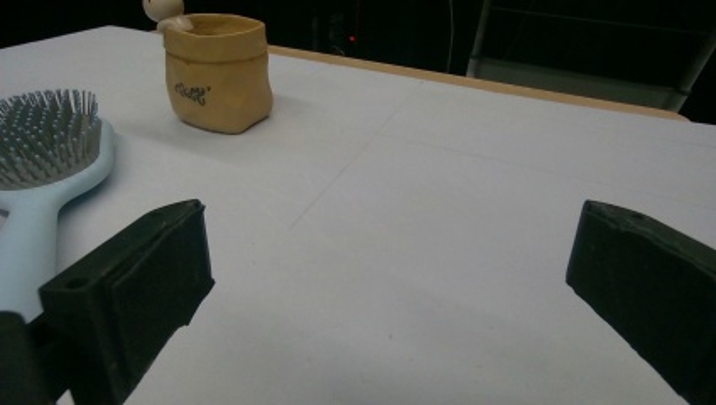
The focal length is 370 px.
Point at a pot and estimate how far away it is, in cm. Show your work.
Pixel: (220, 71)
Opposite edges: (166, 69), (267, 60)
Span in the image = √((267 - 166)² + (69 - 60)²) = 101 px
Physical span ≈ 7.8 cm
Depth = focal length · physical span / span in the image = 370 · 7.8 / 101 = 28.6 cm
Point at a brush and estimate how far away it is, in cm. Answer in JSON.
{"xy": [53, 161], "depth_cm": 21.1}
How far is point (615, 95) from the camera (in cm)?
143.9
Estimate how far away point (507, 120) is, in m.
0.332
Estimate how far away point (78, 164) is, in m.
0.217
